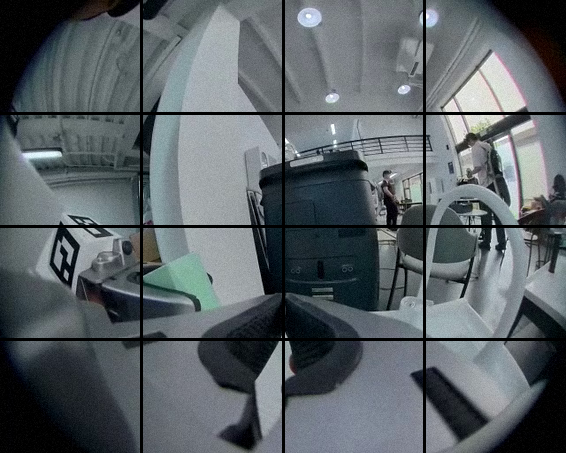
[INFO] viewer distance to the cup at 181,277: 3.9 inches
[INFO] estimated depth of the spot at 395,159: 163.5 inches
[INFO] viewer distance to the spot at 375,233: 20.4 inches
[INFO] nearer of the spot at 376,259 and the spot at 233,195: the spot at 233,195
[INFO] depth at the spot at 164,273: 3.5 inches
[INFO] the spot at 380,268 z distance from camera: 55.6 inches
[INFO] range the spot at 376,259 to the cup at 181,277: 26.4 inches
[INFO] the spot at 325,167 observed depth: 19.4 inches
